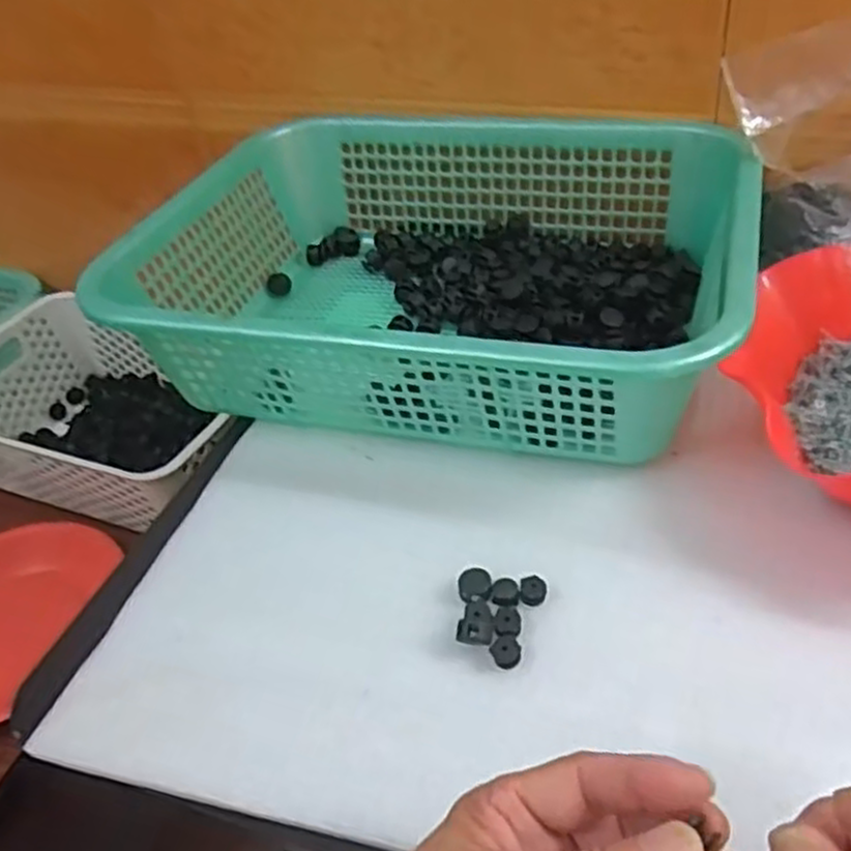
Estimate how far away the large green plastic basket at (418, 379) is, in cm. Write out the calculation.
Edges: (74, 286), (754, 304)
Real size ≈ 46.7 cm
Apparent size = sqrt((754 - 74)^2 + (304 - 286)^2) = 680 px
Focal length ≈ 790 px
Depth = focal length * real size / apparent size = 790 * 46.7 / 680 = 54.3 cm
